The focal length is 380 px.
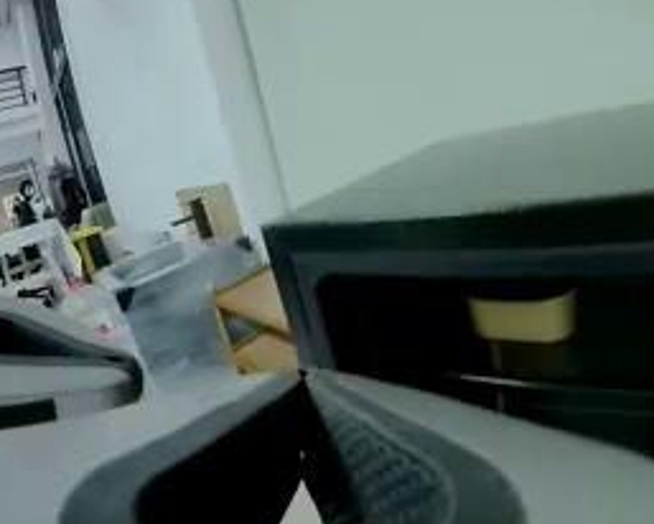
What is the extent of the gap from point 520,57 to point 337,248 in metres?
0.85

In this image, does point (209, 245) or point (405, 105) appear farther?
point (209, 245)

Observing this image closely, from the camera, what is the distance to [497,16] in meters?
0.76

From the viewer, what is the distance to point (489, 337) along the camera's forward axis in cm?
37.0

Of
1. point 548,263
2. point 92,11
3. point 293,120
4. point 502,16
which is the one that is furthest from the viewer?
point 92,11

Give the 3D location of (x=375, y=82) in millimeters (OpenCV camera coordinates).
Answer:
(153, -535, 1072)

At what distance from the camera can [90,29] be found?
6.794 ft

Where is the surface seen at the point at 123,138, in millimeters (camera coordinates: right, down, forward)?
(-1359, -785, 2260)

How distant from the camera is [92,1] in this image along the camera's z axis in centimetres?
189.0

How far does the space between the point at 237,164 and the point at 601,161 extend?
135.5 cm

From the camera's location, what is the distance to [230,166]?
143.9 cm

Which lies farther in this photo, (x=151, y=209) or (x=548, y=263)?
(x=151, y=209)

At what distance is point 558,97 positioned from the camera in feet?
2.50

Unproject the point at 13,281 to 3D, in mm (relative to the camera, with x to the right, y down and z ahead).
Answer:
(-2061, 210, 2137)

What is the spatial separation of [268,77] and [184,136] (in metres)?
0.51

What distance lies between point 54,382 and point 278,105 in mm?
1434

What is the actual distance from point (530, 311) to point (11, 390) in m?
0.36

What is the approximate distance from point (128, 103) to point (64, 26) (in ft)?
5.47

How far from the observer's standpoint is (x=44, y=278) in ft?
7.15

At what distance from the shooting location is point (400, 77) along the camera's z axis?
1009 millimetres

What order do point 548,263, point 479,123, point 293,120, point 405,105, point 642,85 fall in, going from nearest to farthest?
point 548,263
point 642,85
point 479,123
point 405,105
point 293,120

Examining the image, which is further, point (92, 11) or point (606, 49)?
point (92, 11)

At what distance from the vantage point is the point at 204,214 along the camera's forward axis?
159.4 centimetres
